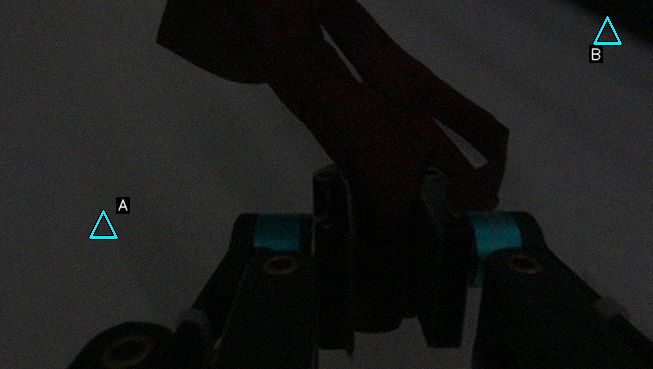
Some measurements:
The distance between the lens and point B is 19.8 centimetres.
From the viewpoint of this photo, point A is 18.7 centimetres away.
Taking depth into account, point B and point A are 25.0 centimetres apart.
